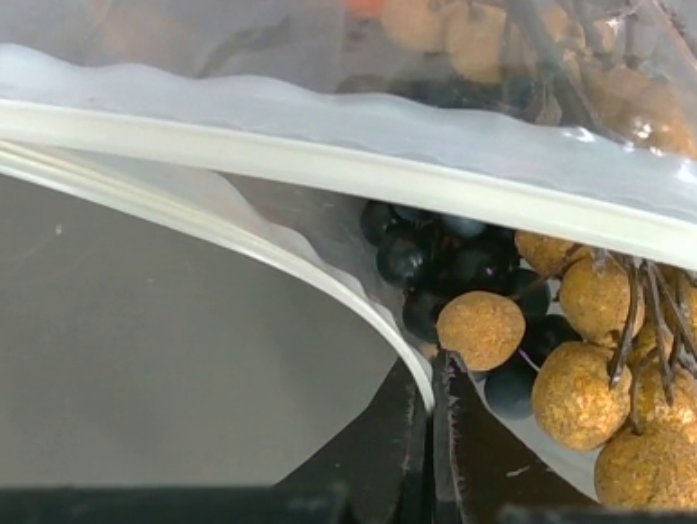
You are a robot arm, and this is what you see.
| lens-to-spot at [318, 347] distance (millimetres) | 249 |
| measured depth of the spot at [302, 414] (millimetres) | 246 |
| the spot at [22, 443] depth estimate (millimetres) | 217 |
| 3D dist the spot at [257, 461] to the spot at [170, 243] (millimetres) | 78 |
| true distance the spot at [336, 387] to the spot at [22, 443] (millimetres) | 98 |
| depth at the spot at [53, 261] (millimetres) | 224 |
